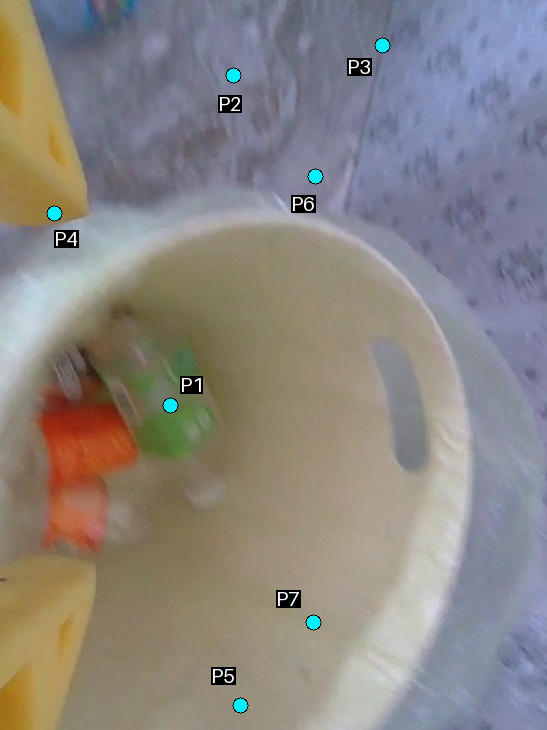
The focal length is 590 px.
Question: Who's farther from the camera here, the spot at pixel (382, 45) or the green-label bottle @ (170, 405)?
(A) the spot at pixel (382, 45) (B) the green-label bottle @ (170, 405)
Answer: A

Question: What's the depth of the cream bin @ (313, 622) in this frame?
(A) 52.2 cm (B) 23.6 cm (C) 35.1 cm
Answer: C

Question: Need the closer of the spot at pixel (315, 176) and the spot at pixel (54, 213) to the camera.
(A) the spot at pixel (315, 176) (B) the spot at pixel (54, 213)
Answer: B

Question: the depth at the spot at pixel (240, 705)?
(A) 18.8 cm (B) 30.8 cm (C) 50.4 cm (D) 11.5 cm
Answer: B

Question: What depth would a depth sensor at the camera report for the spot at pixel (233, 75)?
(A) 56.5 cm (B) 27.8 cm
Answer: A

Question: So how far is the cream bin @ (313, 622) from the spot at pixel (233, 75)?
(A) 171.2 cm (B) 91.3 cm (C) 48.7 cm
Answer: C

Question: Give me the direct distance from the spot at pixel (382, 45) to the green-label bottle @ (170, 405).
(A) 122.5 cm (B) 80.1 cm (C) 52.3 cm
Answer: C

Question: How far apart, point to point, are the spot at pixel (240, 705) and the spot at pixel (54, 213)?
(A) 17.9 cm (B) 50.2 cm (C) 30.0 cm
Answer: C

